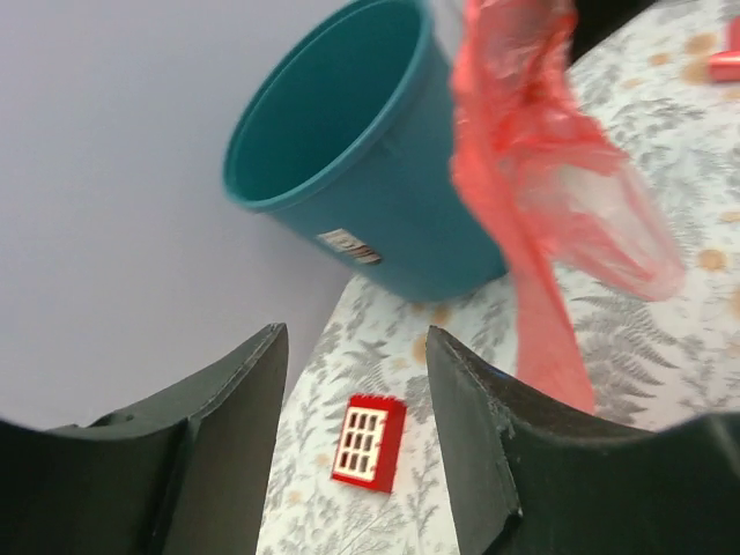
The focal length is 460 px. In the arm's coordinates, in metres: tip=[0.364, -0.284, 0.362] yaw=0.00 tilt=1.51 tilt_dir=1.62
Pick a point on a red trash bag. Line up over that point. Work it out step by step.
Red trash bag: at (546, 184)
Where the gripper would land: (602, 497)
Gap right in the picture ≈ 0.065 m, after correcting for the viewing angle (in raw pixels, the point is left of the landing spot)
Gap up in the picture ≈ 0.065 m
Picture right, in the arm's axes = (cos(yaw), sin(yaw)) = (cos(0.00), sin(0.00)) = (1.000, 0.000)
Picture up, in the arm's axes = (-sin(yaw), cos(yaw)) = (0.000, 1.000)
Move = gap right × picture right + gap up × picture up = 0.065 × (1.000, 0.000) + 0.065 × (0.000, 1.000) = (0.065, 0.065) m
Target = tip + move = (0.364, -0.284) + (0.065, 0.065) = (0.429, -0.219) m
Length of the move = √(0.065² + 0.065²) = 0.092 m
Lined up before the move (within 0.02 m)? 0.092 ≥ 0.02, so no
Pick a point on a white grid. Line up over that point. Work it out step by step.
White grid: at (359, 453)
Where the gripper would land: (602, 497)
Gap right in the picture ≈ -0.228 m
Gap up in the picture ≈ 0.063 m
Picture right, in the arm's axes = (cos(yaw), sin(yaw)) = (cos(0.00), sin(0.00)) = (1.000, 0.000)
Picture up, in the arm's axes = (-sin(yaw), cos(yaw)) = (0.000, 1.000)
Move = gap right × picture right + gap up × picture up = -0.228 × (1.000, 0.000) + 0.063 × (0.000, 1.000) = (-0.228, 0.063) m
Target = tip + move = (0.364, -0.284) + (-0.228, 0.063) = (0.136, -0.221) m
Length of the move = √((-0.228)² + 0.063²) = 0.237 m
Lined up before the move (within 0.02 m)? 0.237 ≥ 0.02, so no
